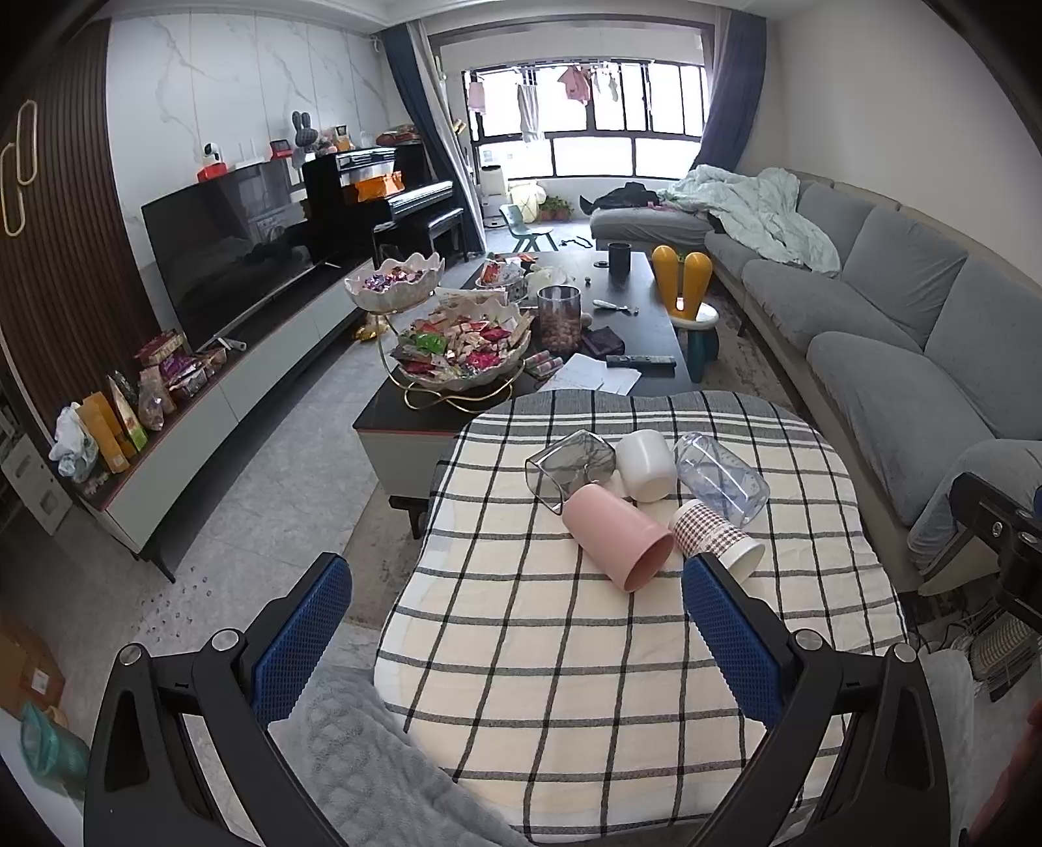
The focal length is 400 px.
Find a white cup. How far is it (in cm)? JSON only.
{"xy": [647, 463], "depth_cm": 43.8}
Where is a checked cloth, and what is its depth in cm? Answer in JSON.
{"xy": [554, 652], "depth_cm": 34.2}
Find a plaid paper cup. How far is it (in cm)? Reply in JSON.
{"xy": [714, 538], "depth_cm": 34.9}
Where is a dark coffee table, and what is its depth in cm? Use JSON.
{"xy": [652, 312], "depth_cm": 107.9}
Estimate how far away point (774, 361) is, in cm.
152.2
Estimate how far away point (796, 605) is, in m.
0.33
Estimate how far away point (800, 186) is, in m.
1.72
